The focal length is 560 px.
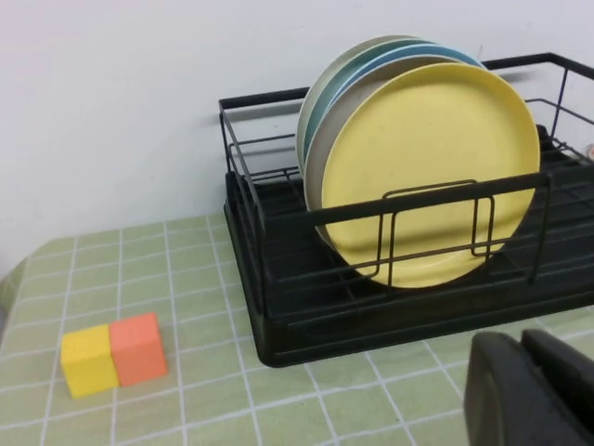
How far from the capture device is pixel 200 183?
729mm

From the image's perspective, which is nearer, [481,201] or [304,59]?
[481,201]

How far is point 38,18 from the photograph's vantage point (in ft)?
1.952

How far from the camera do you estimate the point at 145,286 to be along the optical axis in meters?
0.604

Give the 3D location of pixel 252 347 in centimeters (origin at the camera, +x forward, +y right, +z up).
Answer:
(50.0, -3.7, -10.5)

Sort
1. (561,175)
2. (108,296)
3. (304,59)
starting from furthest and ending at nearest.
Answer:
(304,59), (108,296), (561,175)

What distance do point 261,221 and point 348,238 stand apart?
0.118m

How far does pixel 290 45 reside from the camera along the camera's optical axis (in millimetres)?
670

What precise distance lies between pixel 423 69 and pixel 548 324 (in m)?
0.249

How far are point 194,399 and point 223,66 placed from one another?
15.47 inches

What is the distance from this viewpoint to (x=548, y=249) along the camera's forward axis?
0.563 m

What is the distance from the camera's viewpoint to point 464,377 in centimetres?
45.0

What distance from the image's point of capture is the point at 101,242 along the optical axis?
0.700 meters

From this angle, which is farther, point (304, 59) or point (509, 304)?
point (304, 59)

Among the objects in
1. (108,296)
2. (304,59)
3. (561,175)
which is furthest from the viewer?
(304,59)

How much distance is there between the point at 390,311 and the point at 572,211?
0.285 meters

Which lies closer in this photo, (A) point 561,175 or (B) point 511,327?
(A) point 561,175

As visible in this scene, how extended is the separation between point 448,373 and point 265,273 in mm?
168

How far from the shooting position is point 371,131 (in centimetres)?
48.4

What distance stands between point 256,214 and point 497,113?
0.242 meters

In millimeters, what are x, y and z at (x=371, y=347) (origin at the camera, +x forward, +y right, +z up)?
(485, 67, -101)

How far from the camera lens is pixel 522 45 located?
745mm

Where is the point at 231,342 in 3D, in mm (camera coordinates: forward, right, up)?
(509, -57, -101)
